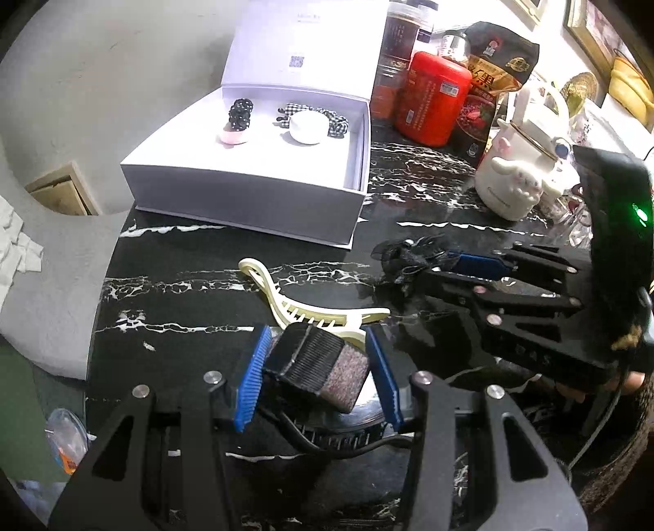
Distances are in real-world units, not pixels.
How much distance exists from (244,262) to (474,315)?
0.498ft

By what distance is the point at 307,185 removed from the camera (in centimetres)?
16.8

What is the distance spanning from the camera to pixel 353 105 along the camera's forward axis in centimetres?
30.2

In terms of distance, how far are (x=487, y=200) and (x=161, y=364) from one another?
15.44 inches

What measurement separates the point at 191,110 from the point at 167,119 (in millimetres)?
311

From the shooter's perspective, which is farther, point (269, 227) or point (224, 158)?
point (224, 158)

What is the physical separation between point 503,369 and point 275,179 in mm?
245

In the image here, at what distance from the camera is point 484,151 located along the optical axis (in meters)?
0.327

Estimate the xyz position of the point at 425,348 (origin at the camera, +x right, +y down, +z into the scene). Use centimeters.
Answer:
(8.0, 6.5, 16.9)

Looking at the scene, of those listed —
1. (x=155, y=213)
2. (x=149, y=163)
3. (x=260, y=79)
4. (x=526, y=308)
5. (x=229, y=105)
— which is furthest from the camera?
(x=229, y=105)

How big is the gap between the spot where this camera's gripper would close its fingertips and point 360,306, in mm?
62

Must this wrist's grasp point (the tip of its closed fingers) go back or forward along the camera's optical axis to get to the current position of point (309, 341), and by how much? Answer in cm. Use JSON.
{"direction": "back", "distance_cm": 3.5}

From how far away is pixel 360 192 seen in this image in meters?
0.167

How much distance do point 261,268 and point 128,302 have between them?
0.118 metres

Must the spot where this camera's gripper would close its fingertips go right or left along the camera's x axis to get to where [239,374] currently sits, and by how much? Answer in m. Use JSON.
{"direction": "left", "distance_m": 0.028}

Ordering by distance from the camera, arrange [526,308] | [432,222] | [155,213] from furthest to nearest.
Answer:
[432,222], [155,213], [526,308]

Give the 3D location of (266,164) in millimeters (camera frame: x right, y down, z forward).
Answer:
(-60, -111, 268)

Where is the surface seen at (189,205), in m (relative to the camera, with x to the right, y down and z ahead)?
(-0.116, -0.050, 0.200)

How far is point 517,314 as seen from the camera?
100mm

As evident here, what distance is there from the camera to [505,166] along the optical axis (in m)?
0.214

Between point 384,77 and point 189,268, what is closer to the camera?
point 189,268

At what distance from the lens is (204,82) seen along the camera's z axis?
398mm

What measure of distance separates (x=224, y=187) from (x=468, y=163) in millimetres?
397

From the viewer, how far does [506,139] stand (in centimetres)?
21.2

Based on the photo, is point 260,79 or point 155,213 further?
point 260,79

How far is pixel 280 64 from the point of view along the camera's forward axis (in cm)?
27.8

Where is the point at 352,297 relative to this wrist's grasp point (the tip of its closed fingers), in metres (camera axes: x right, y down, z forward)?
(0.026, -0.008, 0.057)
